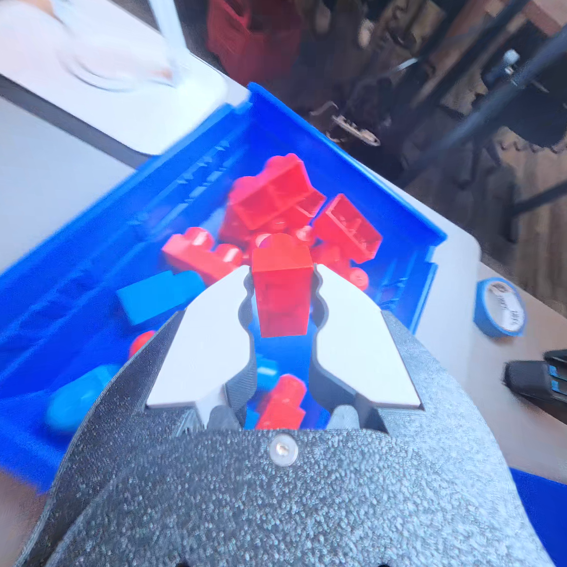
Tell me the distance from the viewpoint to the spot at pixel (564,107).
a: 1.268 meters
b: 0.700 meters
c: 2.300 meters
Answer:
a: 1.268 meters
So how far away from us is the red block at pixel (280,291) in this picture?
a: 0.246 meters
b: 0.131 meters
Answer:
b: 0.131 meters
How far is the blue bin at pixel (107,245) from where the picture was taken?
a: 0.045 meters
b: 0.153 meters
c: 0.083 meters
Answer:
b: 0.153 meters
What depth does the camera see the blue tape roll at pixel (498,310) at?
a: 0.402 meters
b: 0.219 meters
c: 0.736 meters
d: 0.120 meters
Answer:
a: 0.402 meters
